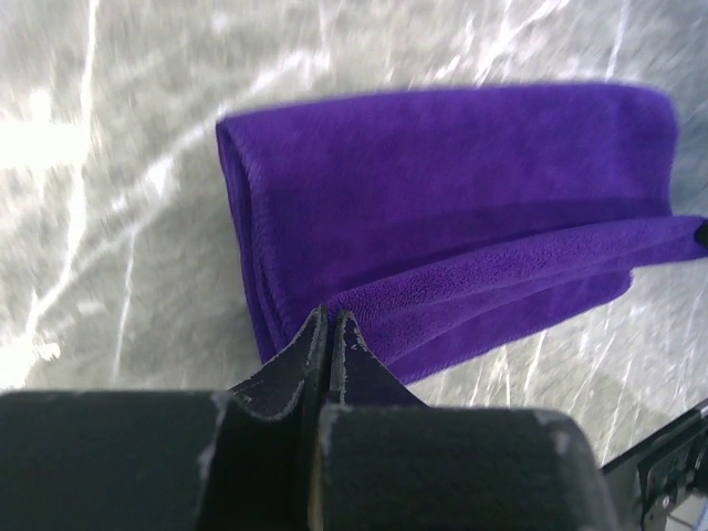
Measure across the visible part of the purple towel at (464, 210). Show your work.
Actual span ≈ 15.3 cm
Edges: (444, 90), (488, 348)
Apparent span = √((488 − 444)² + (348 − 90)²) = 262 px
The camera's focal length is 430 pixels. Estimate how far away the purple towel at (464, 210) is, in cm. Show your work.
Distance = focal length × actual span ÷ apparent span = 430 × 15.3 ÷ 262 = 25.1 cm
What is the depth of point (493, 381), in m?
0.281
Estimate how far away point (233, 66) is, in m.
0.176
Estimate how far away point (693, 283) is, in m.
0.402
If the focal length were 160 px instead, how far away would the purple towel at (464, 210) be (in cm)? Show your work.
Distance = focal length × actual span ÷ apparent span = 160 × 15.3 ÷ 262 = 9.3 cm
